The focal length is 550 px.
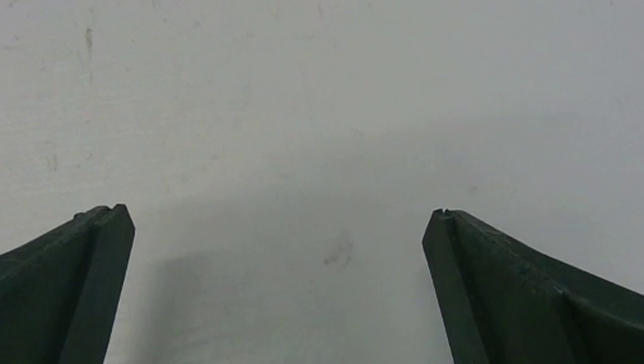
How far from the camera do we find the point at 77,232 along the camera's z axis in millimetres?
117

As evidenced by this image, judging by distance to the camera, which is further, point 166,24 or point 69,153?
point 166,24

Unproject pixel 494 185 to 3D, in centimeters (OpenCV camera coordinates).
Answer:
(6.2, 0.1, 20.5)

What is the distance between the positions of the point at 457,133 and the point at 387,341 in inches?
3.25

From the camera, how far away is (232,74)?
0.214 m

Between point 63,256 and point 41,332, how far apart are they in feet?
0.051

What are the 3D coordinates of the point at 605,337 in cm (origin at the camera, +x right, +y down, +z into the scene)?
(3.6, 2.0, 7.4)

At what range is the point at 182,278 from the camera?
7.07 inches

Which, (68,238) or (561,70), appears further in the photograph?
(561,70)

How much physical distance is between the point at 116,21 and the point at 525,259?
184 mm

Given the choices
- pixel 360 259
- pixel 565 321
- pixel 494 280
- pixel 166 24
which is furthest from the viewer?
pixel 166 24

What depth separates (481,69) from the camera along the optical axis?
226mm

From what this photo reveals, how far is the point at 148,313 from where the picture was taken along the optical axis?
0.572 feet

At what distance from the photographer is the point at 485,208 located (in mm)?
200

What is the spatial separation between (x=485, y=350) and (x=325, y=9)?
0.161m

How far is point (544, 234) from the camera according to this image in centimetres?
19.8

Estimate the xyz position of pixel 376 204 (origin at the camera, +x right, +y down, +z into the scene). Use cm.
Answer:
(1.9, 0.8, 19.7)

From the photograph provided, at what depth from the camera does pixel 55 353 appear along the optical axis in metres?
0.103

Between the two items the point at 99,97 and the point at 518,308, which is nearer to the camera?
the point at 518,308

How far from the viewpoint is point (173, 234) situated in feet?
0.607

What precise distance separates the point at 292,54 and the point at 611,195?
0.429 feet

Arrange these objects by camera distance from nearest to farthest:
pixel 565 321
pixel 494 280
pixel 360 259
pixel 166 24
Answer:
pixel 565 321, pixel 494 280, pixel 360 259, pixel 166 24

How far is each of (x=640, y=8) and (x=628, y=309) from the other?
21.4cm
